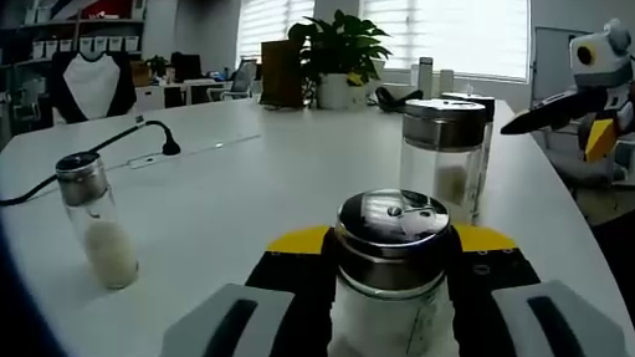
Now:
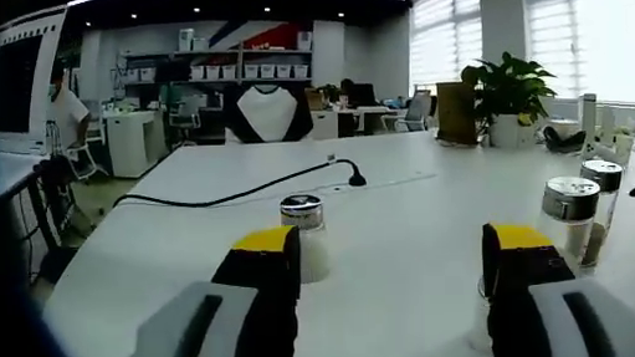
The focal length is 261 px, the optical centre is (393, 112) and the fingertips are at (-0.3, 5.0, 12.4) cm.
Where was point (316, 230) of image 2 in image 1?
[101, 204]
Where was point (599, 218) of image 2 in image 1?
[484, 149]
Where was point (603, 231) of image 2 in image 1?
[481, 174]
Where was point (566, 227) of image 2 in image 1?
[443, 158]
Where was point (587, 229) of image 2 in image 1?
[475, 161]
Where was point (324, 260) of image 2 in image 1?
[128, 253]
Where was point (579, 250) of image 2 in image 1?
[467, 191]
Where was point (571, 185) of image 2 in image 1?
[443, 104]
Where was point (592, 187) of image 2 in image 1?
[473, 105]
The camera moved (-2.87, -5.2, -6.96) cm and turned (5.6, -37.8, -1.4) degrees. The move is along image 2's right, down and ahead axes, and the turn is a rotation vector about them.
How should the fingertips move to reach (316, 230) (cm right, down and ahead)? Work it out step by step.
Match in image 1: (101, 204)
Lens distortion: noticeable, but triangulation still works here
With the camera's turn undone = (101, 204) rotated by (-5.6, 37.8, 1.4) degrees = (340, 195)
Shift in y = 195 − 230 = -35 px
Pixels from centre = 195 − 112 = 83 px
Depth = (focal length × move down − pixels from centre × move ahead) ÷ shift = (261 × (-5.2) − 83 × (-6.96)) ÷ (-35) = (-1357.2 − (-577.68)) ÷ (-35) = -779.52 ÷ (-35) = 22.3 cm
Right of the camera ≈ -7.4 cm
Down from the camera ≈ 11.2 cm
From the fingertips = (right, down, depth) − fingertips = (-7.4, 11.2, 22.3) − (-0.3, 5.0, 12.4) = (-7.1, 6.2, 9.9) cm
Would closing now pinch that exact spot? no
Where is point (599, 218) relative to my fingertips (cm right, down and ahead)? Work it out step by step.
Match in image 1: (484, 149)
Lens distortion: too large to triangulate
Depth ≈ 20.1 cm
Right of the camera ≈ 22.4 cm
Down from the camera ≈ 11.5 cm
From the fingertips = (right, down, depth) − fingertips = (22.4, 11.5, 20.1) − (-0.3, 5.0, 12.4) = (22.7, 6.5, 7.7) cm
Would closing now pinch that exact spot? no
